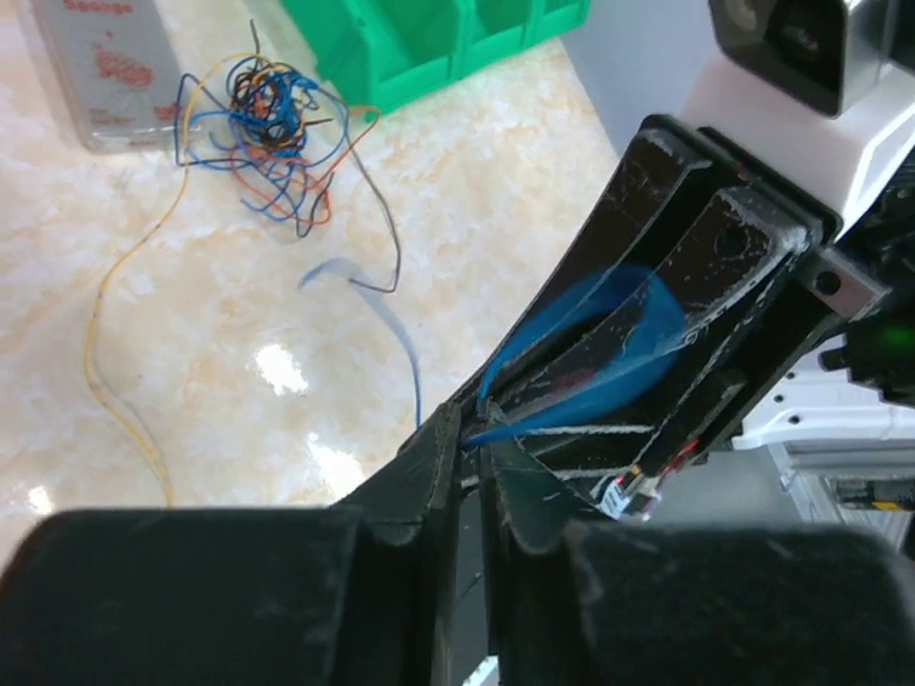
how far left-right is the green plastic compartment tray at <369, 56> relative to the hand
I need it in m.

Left by 0.08 m

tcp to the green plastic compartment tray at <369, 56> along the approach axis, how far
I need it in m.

About 0.36 m

